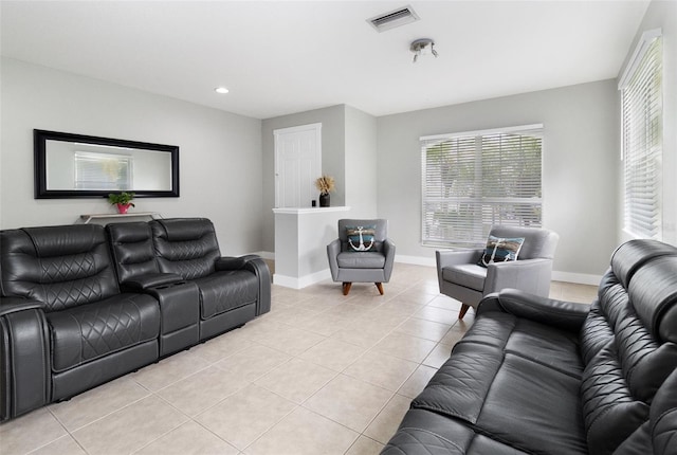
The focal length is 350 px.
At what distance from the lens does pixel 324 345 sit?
2.91m

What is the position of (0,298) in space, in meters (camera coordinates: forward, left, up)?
(2.16, 2.07, -0.44)

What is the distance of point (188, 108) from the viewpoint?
541cm

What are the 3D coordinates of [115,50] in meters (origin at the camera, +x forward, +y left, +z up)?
(3.52, 2.22, 1.76)

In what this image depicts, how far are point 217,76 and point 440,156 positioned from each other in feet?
11.6

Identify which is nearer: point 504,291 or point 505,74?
point 504,291

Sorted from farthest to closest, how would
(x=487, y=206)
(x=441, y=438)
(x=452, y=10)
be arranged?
(x=487, y=206), (x=452, y=10), (x=441, y=438)

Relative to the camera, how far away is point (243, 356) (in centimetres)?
273

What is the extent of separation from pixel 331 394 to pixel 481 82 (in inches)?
164

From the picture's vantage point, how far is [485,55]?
3688 mm

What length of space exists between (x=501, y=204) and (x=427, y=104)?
6.35 feet

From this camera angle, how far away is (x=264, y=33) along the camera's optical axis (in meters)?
3.17

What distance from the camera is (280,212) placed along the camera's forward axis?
190 inches

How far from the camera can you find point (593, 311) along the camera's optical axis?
6.24 feet

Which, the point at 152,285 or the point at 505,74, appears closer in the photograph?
the point at 152,285

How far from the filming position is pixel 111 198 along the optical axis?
446cm

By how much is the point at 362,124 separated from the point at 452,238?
243 cm

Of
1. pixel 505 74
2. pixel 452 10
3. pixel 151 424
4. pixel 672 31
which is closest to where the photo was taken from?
pixel 151 424

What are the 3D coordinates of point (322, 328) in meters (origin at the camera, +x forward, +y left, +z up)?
(3.28, 0.15, -0.94)

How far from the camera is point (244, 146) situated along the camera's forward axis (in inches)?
250

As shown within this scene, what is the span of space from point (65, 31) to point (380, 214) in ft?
15.9

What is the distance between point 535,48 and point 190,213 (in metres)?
4.96
